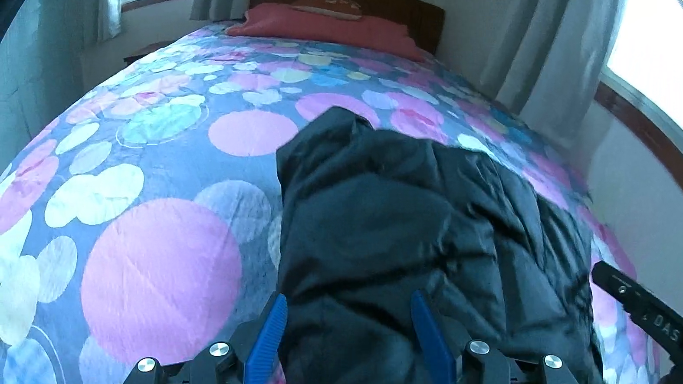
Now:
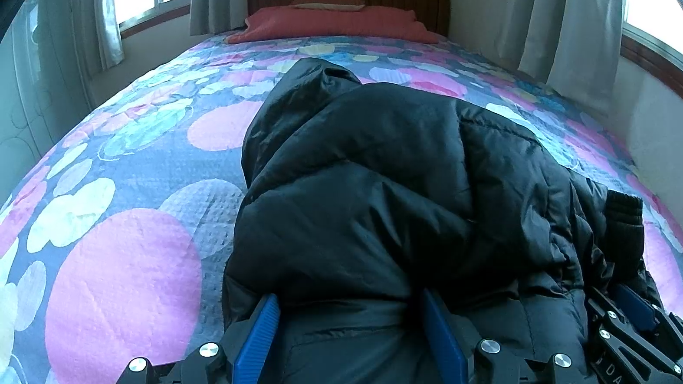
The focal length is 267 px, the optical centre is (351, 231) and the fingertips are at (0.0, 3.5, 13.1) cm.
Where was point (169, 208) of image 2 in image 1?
[203, 201]
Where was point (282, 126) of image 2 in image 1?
[322, 151]
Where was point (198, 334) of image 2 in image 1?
[242, 298]
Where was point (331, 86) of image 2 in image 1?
[358, 131]
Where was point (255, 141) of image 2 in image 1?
[298, 157]
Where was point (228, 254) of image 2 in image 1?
[260, 242]
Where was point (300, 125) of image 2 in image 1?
[336, 153]
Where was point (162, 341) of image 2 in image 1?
[214, 305]
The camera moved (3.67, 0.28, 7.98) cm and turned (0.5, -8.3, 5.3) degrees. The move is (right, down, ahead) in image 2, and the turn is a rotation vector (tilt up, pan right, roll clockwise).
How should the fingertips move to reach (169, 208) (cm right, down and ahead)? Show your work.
In image 1: (203, 201)
Lens distortion: too large to triangulate
Depth by eye: about 18.9 cm
Right of the camera: about -15.5 cm
Down from the camera: about -2.0 cm
From the fingertips = (right, down, depth) - fingertips = (-15.5, -2.0, 18.9) - (0.0, 3.5, 13.1) = (-15.5, -5.5, 5.8) cm
Would the fingertips close on that exact spot? no
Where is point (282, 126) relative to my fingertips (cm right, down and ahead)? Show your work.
In image 1: (322, 151)
Lens distortion: small
With the camera's turn undone = (322, 151) rotated by (-0.5, 8.3, -5.3) degrees = (354, 155)
Shift in x = 354 - 282 = 72 px
Pixels from centre = 354 - 351 = 3 px
Depth = (focal length * move right - pixels from centre * move ahead) / shift = (267 * 3.67 - 3 * 7.98) / 72 = (979.89 - 23.94) / 72 = 955.95 / 72 = 13.3 cm
Right of the camera: about -3.7 cm
Down from the camera: about -5.6 cm
From the fingertips = (right, down, depth) - fingertips = (-3.7, -5.6, 13.3) - (0.0, 3.5, 13.1) = (-3.7, -9.1, 0.2) cm
Would the fingertips close on that exact spot? no
